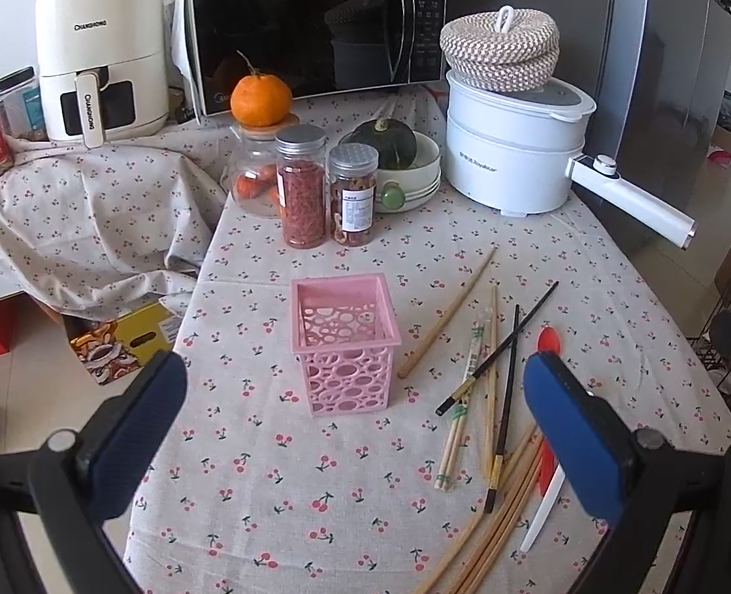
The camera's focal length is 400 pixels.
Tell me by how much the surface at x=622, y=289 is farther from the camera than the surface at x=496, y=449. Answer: 14.6 centimetres
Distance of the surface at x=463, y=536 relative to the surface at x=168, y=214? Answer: 61.6 centimetres
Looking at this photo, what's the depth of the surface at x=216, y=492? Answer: 28.1 centimetres
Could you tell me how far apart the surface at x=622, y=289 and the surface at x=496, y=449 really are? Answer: 30.2 centimetres
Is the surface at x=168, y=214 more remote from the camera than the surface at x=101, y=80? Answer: yes
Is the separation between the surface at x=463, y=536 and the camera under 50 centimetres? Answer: yes
